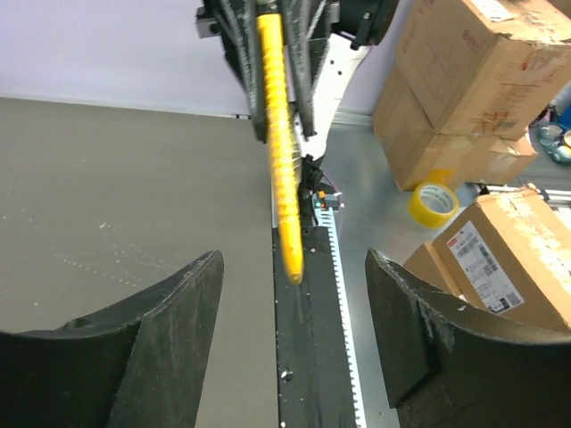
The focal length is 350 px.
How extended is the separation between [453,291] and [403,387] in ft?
1.721

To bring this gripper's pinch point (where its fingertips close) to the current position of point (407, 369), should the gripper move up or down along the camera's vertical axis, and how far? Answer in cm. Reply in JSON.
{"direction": "down", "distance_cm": 2.2}

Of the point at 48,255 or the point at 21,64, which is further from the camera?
the point at 21,64

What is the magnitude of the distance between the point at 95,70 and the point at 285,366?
0.759 m

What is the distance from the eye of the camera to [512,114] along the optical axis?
0.625 m

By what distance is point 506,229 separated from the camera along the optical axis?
1.536 feet

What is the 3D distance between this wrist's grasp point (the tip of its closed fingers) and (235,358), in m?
0.453

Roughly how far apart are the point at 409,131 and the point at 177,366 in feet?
2.413

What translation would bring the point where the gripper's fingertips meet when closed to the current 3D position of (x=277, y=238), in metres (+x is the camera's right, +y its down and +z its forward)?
(-0.026, 0.028, 0.534)

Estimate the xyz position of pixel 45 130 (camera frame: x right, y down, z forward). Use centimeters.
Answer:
(-52.9, -18.1, 74.5)

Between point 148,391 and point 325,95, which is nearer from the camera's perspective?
point 148,391

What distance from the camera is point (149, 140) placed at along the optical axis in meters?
0.777

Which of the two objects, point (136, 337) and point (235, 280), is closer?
point (136, 337)

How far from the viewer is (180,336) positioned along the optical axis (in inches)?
3.86

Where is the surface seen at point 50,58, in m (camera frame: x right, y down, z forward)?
(-0.532, -0.346, 0.765)

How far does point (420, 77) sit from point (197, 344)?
0.706m

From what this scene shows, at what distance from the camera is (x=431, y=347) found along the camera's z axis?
0.076 meters

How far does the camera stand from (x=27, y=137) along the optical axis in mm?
726

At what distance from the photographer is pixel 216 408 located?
19.65 inches

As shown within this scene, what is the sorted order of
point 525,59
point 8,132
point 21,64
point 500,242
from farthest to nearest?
point 21,64
point 8,132
point 525,59
point 500,242

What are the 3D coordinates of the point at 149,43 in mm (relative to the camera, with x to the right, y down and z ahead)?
(-304, -370, 746)

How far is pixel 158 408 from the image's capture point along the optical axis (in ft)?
0.271

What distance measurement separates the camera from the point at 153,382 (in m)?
0.079

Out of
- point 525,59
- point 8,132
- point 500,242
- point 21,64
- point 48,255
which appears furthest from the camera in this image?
point 21,64

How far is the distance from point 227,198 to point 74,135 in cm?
36.8

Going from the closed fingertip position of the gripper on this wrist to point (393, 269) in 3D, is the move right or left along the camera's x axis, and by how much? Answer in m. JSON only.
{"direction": "right", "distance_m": 0.034}
